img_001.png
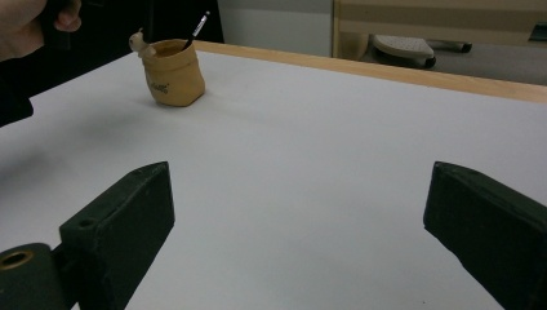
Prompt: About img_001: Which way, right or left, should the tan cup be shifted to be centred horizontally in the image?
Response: Right.

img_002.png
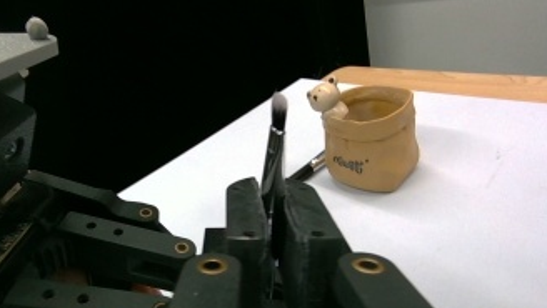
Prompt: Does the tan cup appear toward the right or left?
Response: Right.

